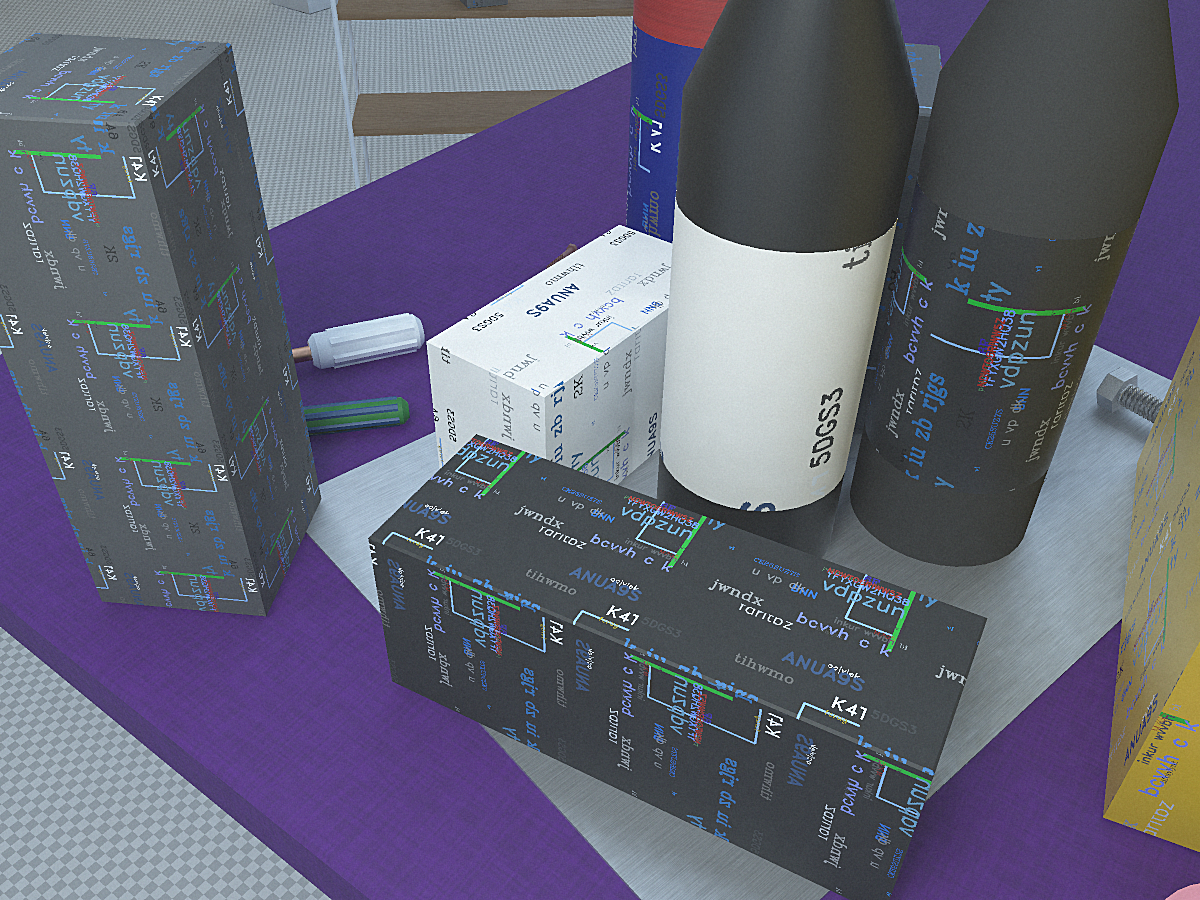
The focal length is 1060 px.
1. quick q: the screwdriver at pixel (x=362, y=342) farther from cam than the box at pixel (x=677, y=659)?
Yes.
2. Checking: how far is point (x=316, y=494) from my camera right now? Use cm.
45.9 centimeters.
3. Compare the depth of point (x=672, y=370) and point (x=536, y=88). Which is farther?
Point (x=536, y=88).
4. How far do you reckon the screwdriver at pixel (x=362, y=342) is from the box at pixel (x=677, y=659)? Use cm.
29.9 centimeters.
